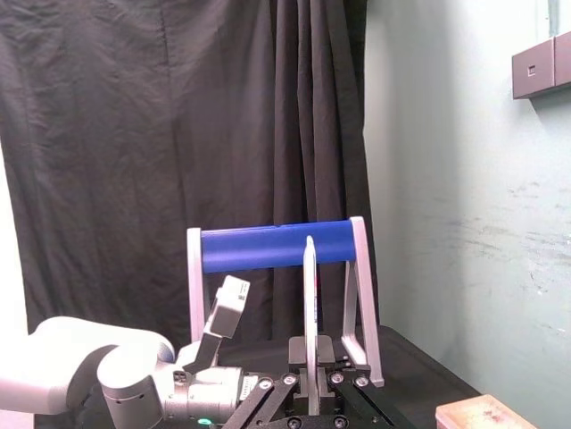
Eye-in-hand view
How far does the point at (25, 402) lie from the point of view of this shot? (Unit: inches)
14.3
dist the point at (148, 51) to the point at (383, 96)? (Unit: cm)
84.4
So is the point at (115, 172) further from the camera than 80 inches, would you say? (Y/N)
N
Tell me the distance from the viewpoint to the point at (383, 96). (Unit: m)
1.263
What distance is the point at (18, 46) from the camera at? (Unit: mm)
1295
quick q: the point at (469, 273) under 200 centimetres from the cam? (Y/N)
Y
